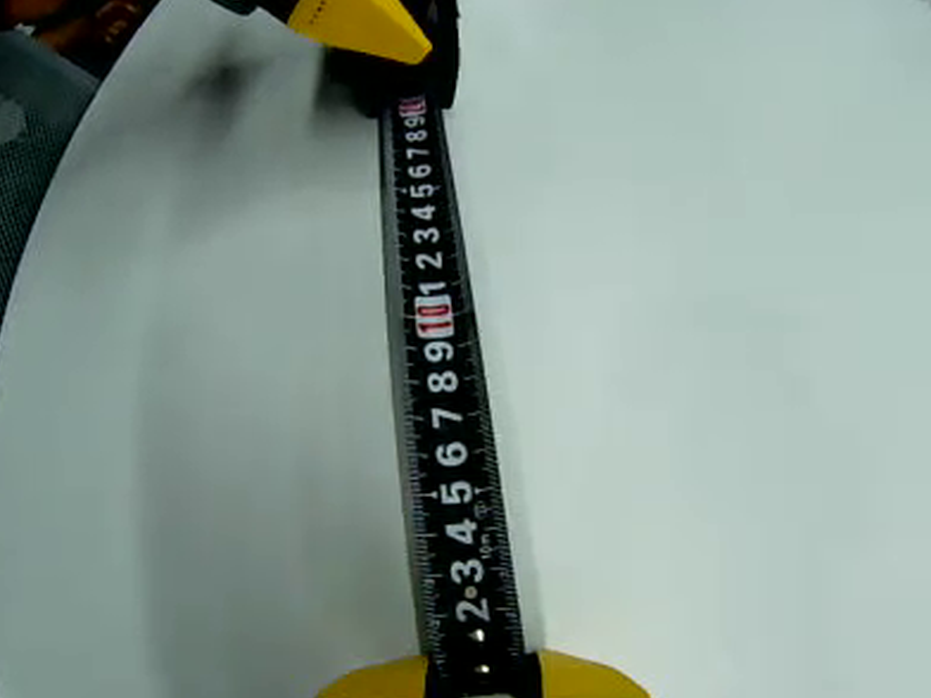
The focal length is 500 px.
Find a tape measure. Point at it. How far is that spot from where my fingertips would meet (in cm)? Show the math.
Where the fingertips would meet: at (500, 633), depth ~ 12.5 cm
Tape measure: at (450, 471), depth ~ 11.9 cm
Forward = object depth - fingertip depth = 11.9 - 12.5 = -0.6 cm
Right of the fingertips ~ -1.2 cm
Down from the fingertips ~ -4.6 cm
Total distance = sqrt(forward**2 + right**2 + down**2) = sqrt((-0.6)**2 + (-1.2)**2 + (-4.6)**2) = 4.8 cm
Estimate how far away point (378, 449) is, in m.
0.138
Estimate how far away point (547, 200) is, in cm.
15.9
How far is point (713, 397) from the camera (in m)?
0.140
